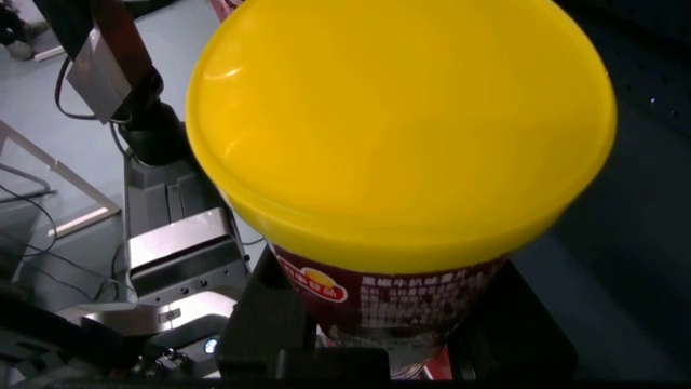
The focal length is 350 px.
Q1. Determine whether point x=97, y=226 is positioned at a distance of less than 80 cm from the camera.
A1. No.

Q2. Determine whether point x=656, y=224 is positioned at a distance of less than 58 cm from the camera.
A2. Yes.

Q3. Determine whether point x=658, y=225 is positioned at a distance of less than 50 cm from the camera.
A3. Yes.

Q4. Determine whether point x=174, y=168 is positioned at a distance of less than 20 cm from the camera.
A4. No.

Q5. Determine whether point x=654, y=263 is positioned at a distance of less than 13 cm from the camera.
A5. No.

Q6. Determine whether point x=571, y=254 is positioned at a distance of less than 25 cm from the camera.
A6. No.

